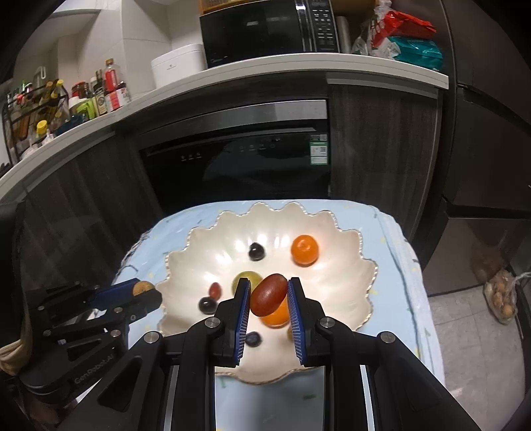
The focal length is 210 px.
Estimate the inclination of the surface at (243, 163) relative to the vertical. ~1 deg
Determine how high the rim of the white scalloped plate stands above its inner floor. ~6 centimetres
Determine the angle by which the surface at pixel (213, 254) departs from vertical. ~40 deg
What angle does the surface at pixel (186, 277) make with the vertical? ~34 deg
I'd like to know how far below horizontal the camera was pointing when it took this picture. ~36 deg
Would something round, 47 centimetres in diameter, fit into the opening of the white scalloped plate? no
